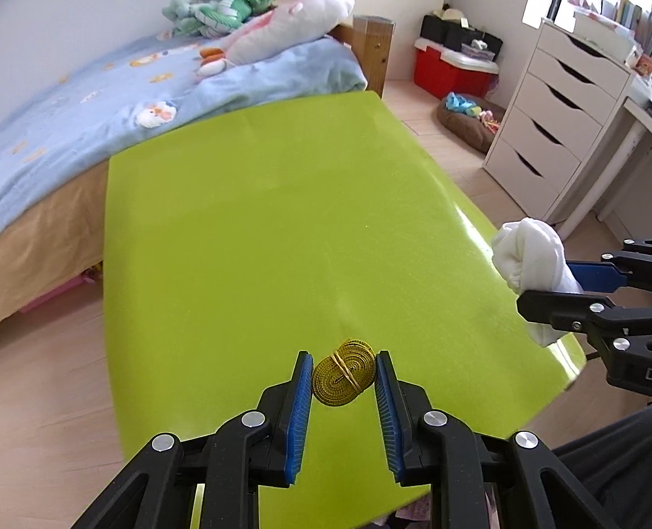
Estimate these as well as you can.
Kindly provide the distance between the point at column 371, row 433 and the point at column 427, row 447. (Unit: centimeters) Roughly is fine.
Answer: 16 cm or so.
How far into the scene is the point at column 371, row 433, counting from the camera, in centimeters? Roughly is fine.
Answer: The point at column 371, row 433 sits about 20 cm away.
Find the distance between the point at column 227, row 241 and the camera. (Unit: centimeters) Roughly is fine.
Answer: That's 30 cm.
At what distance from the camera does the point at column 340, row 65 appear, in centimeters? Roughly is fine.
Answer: 49 cm from the camera.
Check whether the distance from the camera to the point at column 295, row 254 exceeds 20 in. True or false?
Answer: false
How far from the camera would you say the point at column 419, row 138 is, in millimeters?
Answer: Looks like 1148 mm.
